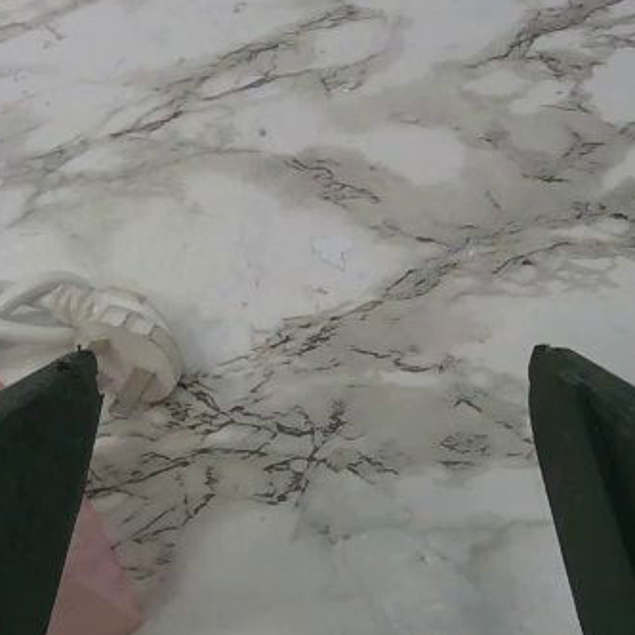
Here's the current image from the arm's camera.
Centering the tool tip on the pink block at [92, 601] calls for a sideways translation of 2 inches to the left.
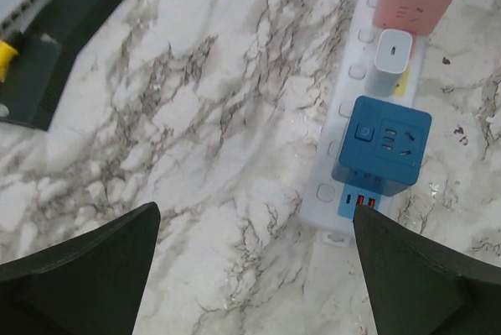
Centering the tool tip on the blue cube adapter at [384, 144] calls for a sideways translation of 4 inches to the right.
